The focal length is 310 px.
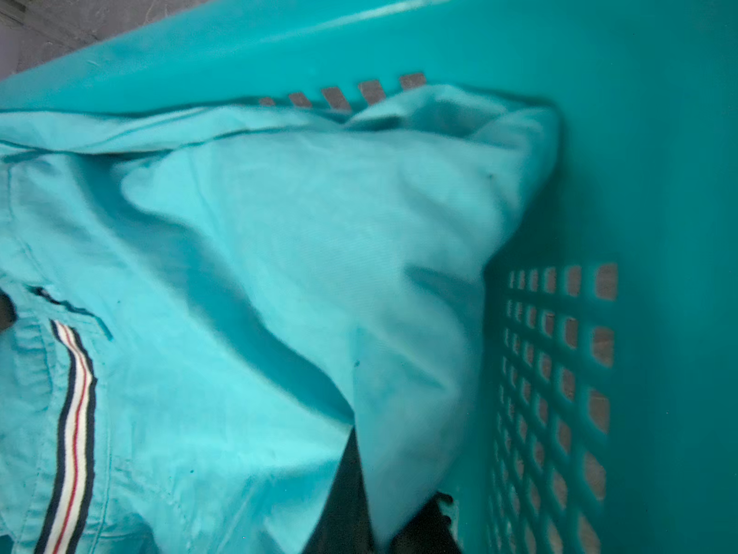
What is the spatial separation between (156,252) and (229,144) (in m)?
0.046

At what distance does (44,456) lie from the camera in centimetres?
15.9

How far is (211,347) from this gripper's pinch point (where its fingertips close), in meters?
0.062

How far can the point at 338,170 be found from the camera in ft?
0.249

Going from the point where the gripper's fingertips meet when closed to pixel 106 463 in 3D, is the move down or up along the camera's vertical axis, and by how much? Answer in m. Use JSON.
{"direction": "down", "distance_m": 0.038}

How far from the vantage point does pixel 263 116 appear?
0.282 ft

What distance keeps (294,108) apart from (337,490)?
90 millimetres

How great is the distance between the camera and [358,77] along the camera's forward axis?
7.4 centimetres

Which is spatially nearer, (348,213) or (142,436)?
(348,213)

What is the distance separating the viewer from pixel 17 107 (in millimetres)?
113

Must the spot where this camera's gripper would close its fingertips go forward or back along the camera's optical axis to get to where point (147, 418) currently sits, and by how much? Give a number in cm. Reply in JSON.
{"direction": "forward", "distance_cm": 4.2}

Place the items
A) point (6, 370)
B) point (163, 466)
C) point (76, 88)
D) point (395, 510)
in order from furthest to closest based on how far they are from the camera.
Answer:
1. point (6, 370)
2. point (163, 466)
3. point (76, 88)
4. point (395, 510)

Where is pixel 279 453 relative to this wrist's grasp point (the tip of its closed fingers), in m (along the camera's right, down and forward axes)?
(-0.034, 0.010, 0.017)

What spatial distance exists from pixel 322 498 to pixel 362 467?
2.04 inches

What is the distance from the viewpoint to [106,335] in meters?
0.135

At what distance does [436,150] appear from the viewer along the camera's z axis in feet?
0.226

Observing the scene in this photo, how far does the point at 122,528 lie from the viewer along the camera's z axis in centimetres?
15.8

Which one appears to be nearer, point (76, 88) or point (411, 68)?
point (411, 68)

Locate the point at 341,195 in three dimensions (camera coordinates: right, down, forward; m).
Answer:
(-0.007, -0.018, 0.076)

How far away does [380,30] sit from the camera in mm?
64

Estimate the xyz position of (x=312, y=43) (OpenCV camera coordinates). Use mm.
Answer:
(-13, -49, 70)

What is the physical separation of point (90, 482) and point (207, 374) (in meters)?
0.114

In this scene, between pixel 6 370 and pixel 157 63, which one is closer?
pixel 157 63

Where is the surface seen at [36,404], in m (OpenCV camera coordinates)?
(-0.171, 0.061, 0.161)

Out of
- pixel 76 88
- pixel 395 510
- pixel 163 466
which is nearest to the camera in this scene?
pixel 395 510

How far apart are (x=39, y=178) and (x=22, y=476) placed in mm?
142
